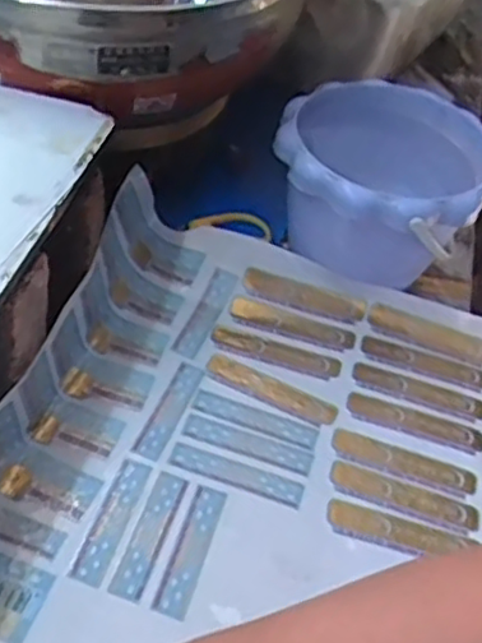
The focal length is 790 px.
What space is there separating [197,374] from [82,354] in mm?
80

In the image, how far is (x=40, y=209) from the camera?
431mm

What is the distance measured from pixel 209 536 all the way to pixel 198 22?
306mm

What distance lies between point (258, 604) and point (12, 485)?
15.9 cm

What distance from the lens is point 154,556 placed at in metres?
0.44

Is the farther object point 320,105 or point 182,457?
point 320,105

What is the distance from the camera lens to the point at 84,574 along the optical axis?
0.43m

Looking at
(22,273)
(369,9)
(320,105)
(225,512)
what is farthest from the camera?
(369,9)

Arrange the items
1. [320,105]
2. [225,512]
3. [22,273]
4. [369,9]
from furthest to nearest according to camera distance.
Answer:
1. [369,9]
2. [320,105]
3. [225,512]
4. [22,273]

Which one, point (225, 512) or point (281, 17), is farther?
point (281, 17)

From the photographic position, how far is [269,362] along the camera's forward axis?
1.846 feet

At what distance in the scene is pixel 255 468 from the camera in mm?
496

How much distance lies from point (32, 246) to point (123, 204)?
6.43 inches

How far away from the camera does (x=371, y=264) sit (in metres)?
0.57

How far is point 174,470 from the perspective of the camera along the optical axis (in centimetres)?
48.5

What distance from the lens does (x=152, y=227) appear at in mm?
610

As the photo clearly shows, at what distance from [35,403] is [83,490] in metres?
0.06

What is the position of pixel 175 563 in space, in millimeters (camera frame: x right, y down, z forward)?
(-37, 136, 441)

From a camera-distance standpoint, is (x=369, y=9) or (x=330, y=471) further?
(x=369, y=9)

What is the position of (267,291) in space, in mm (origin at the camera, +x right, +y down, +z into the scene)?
(19, -22, 602)

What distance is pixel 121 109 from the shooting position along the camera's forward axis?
52.1 centimetres

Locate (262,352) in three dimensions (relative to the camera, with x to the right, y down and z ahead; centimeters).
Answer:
(1.4, 2.2, 56.6)

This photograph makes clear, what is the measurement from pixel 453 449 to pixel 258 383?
0.14 m
